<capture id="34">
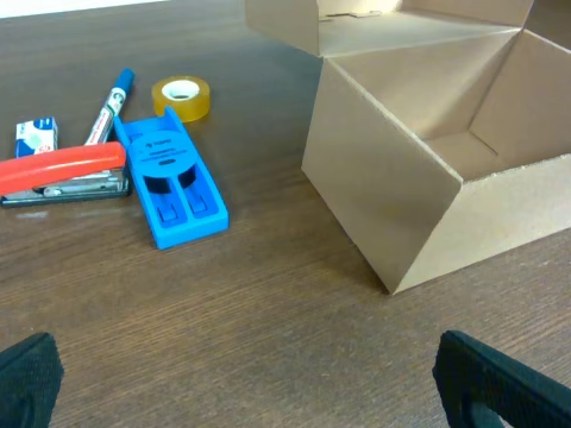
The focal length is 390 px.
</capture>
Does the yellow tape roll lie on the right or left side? Left.
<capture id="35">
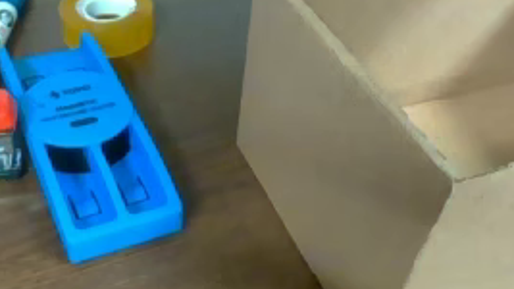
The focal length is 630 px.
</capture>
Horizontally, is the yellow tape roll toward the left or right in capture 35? Left.
